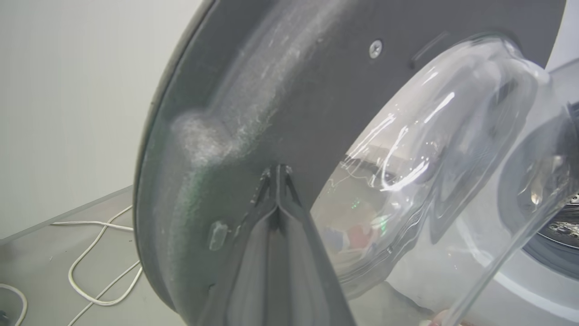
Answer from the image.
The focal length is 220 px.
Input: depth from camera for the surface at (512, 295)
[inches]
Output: 17
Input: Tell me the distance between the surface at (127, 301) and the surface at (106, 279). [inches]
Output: 4
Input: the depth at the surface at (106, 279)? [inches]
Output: 23
